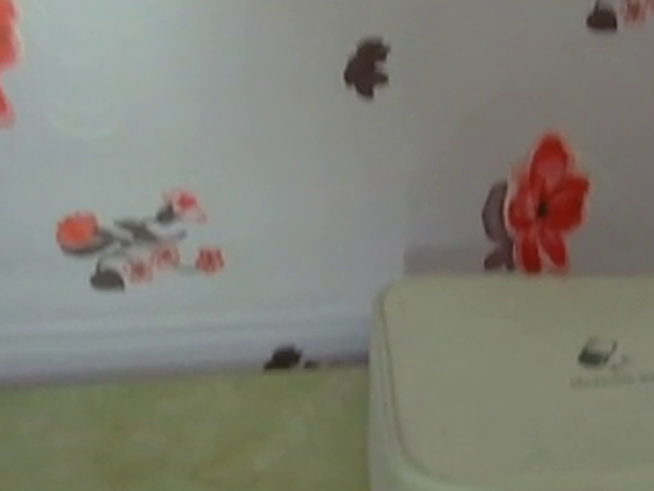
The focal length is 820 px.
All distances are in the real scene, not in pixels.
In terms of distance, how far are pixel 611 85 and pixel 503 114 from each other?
0.09 meters

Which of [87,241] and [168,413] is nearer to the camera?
[168,413]

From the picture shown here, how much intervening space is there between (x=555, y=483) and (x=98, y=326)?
0.39 metres

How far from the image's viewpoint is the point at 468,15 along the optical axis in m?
0.57

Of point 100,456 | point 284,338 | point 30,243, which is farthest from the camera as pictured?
point 284,338

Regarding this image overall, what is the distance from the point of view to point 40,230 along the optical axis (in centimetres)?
59.9

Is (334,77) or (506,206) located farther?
(506,206)

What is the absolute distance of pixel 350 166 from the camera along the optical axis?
602 millimetres

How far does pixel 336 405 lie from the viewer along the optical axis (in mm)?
574

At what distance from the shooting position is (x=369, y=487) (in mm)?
487

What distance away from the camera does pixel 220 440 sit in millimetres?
538

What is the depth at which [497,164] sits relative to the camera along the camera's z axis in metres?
0.61

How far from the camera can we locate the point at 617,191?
62.7cm

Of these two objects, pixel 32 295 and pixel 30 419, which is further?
pixel 32 295

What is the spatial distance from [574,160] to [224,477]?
0.35 metres

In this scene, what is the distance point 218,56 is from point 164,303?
7.37 inches

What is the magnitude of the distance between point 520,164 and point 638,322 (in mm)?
176

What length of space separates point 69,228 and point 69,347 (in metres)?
0.09

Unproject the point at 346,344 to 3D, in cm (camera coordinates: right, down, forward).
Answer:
(1.7, 8.0, 65.2)

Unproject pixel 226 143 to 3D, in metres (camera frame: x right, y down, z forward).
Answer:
(-0.069, -0.071, 0.588)

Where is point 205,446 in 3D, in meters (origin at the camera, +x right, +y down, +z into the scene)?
(-0.076, 0.129, 0.531)

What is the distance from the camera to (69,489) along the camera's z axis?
49.3cm

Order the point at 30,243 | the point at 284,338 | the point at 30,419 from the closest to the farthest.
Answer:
1. the point at 30,419
2. the point at 30,243
3. the point at 284,338
